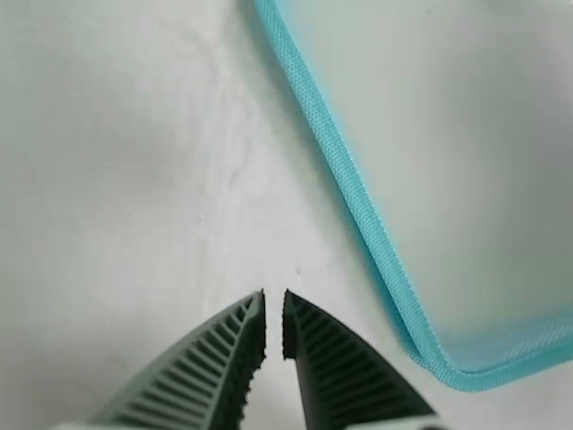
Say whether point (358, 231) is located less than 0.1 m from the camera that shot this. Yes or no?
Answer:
No
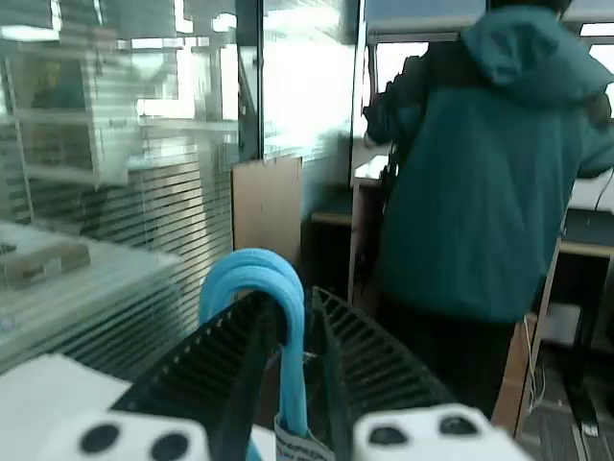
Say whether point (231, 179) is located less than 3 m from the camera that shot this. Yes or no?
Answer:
Yes
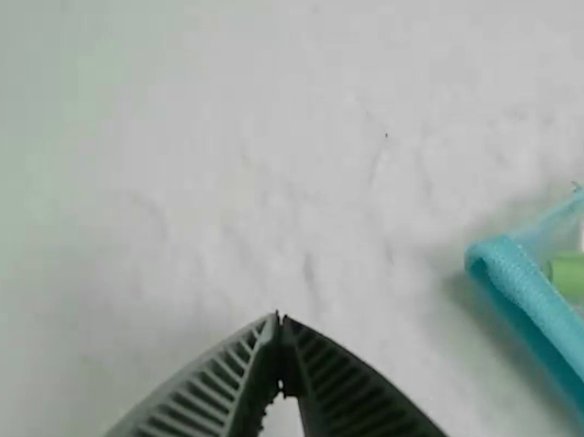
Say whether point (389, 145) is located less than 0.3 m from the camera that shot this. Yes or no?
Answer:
Yes
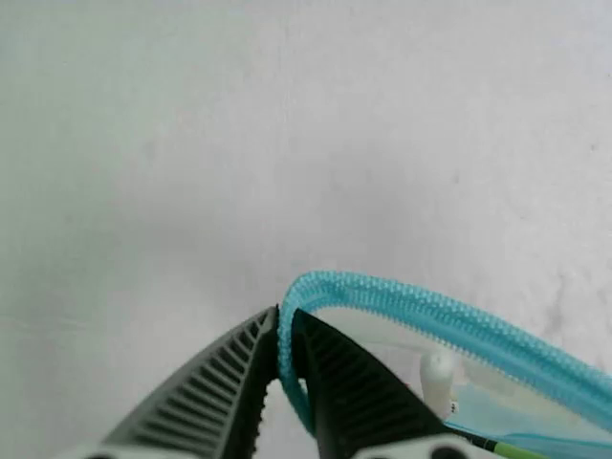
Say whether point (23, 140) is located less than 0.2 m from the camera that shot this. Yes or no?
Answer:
No
